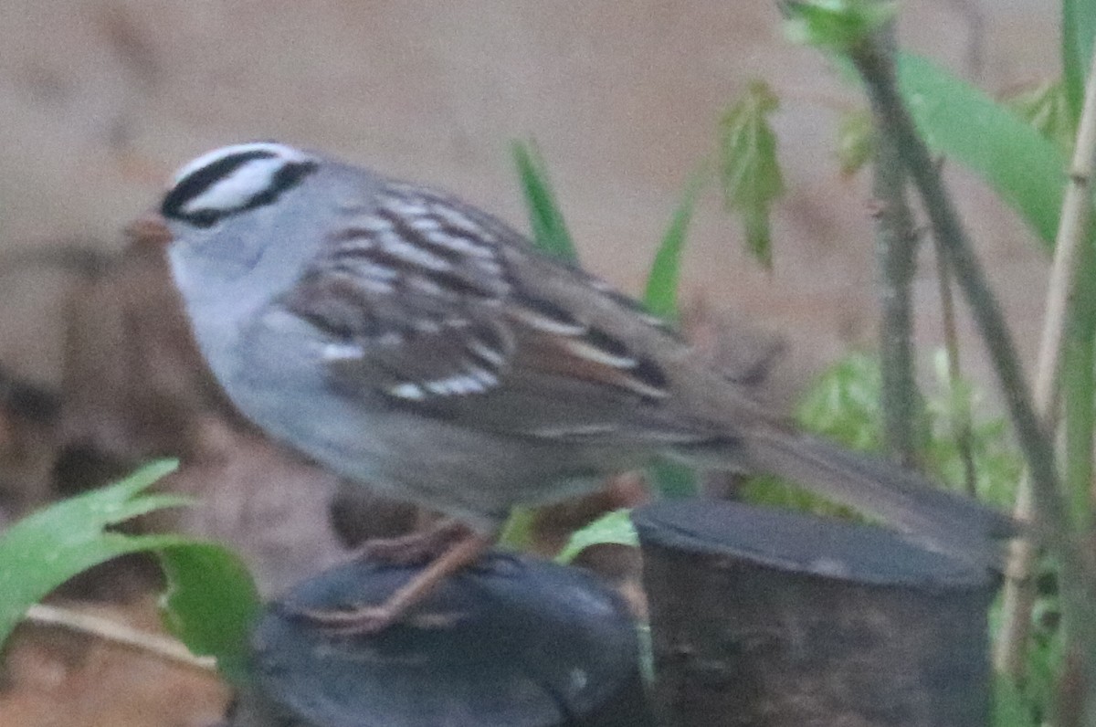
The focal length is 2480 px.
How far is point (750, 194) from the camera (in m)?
0.468
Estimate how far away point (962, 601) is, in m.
0.386
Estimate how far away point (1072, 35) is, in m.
0.426
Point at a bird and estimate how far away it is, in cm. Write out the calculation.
Position in the image: (468, 365)
Edge pixels: (159, 220), (994, 563)
Apparent size = √((994 − 159)² + (563 − 220)²) = 903 px
True size ≈ 15.3 cm
Depth = focal length × true size ÷ apparent size = 2480 × 15.3 ÷ 903 = 42.0 cm
